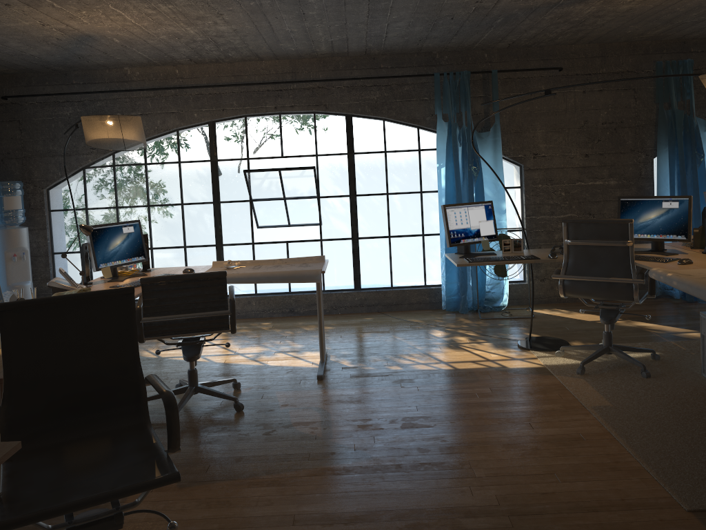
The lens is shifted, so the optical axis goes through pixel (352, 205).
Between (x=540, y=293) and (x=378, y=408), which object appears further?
(x=540, y=293)

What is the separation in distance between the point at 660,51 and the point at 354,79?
2.97m

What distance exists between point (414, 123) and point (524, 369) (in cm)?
269

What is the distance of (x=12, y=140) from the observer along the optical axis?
5.96 meters

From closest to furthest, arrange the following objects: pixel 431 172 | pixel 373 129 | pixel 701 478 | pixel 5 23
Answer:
pixel 701 478 → pixel 5 23 → pixel 431 172 → pixel 373 129

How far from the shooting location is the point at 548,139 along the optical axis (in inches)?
234

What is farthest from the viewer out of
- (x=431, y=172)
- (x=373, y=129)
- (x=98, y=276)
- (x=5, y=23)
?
(x=98, y=276)

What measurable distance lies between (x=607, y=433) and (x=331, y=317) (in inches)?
125

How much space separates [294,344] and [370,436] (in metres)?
1.92

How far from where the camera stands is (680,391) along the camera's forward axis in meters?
3.59

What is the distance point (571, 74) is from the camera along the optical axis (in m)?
5.90

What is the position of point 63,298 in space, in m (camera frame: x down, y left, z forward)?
(0.32, 1.01, 2.13)

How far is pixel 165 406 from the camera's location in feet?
6.54

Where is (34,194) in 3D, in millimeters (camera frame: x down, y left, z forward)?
(-107, 3136, 5985)

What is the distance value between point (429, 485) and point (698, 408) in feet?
5.58

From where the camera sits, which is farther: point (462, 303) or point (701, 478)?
point (462, 303)

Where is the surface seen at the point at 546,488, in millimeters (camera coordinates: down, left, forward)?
(1209, -829, 2608)

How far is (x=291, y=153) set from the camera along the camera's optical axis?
19.9m

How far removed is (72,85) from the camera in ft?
19.4

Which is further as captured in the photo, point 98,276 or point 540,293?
point 98,276

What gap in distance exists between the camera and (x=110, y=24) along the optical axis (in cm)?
428

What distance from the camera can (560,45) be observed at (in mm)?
5883

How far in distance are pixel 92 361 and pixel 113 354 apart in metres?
0.07
